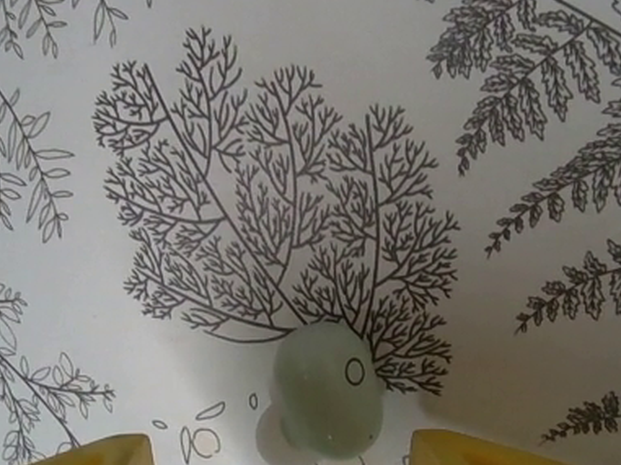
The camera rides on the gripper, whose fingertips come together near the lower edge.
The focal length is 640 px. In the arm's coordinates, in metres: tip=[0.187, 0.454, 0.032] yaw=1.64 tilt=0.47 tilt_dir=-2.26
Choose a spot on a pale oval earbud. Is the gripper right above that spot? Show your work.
Pale oval earbud: pixel (325, 389)
Spot straight below the gripper: (295, 439)
Offset right in the image ~ 0.005 m
Offset up in the image ~ 0.009 m
Image right, in the arm's axes = (cos(yaw), sin(yaw)) = (cos(1.64), sin(1.64)) = (-0.069, 0.998)
Image up, in the arm's axes = (-sin(yaw), cos(yaw)) = (-0.998, -0.069)
Move = offset right * image right + offset up * image up = 0.005 * (-0.069, 0.998) + 0.009 * (-0.998, -0.069) = (-0.009, 0.004) m
New position = tip + move = (0.187, 0.454) + (-0.009, 0.004) = (0.178, 0.458) m
Length of the move = sqrt((-0.009)**2 + 0.004**2) = 0.010 m
Lined up (within 0.02 m)? 0.010 < 0.02, so yes
